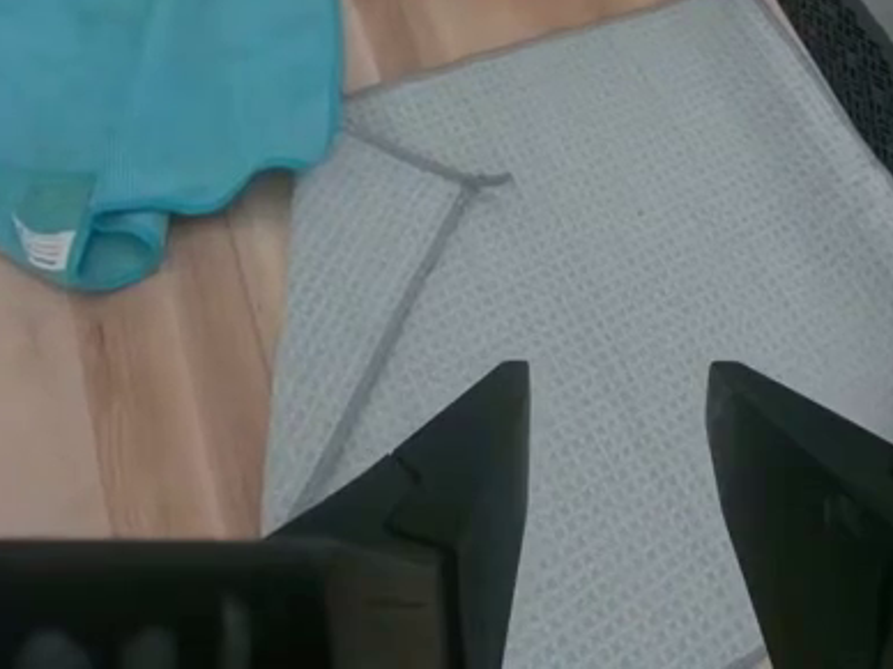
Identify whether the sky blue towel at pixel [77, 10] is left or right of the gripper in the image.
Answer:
Left.
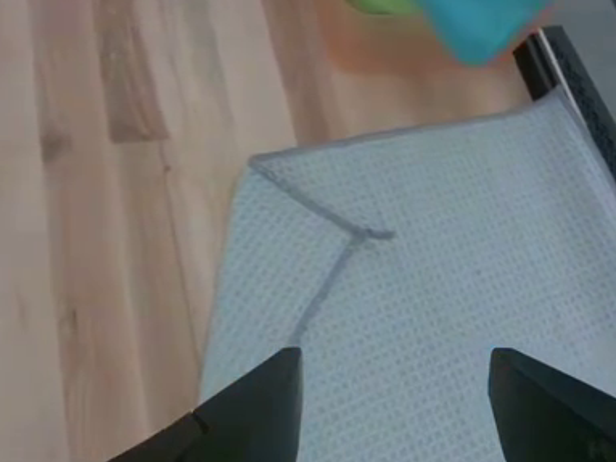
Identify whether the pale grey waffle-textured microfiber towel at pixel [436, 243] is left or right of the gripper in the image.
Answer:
Right.
